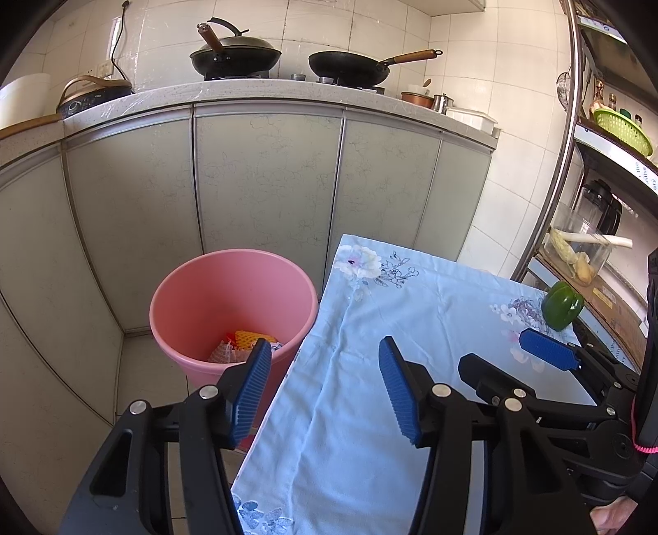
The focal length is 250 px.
Operator: How far back from the lens is pixel (317, 280)?
1. 63.6 centimetres 2. 91.0 centimetres
Robot: 2
Operator: How far back from the lens is pixel (364, 246)?
1. 178.0 centimetres 2. 44.0 centimetres 3. 358.0 centimetres 4. 88.5 centimetres
Robot: 2
Operator: How far back from the lens is pixel (225, 419)?
1. 4.7 centimetres 2. 6.8 centimetres
Robot: 2
Operator: How far back from the lens is pixel (333, 318)?
1. 52.6 centimetres 2. 30.3 centimetres
Robot: 2
Operator: How far back from the lens is pixel (126, 298)?
1. 18.8 centimetres 2. 61.7 centimetres 3. 34.0 centimetres
Robot: 2
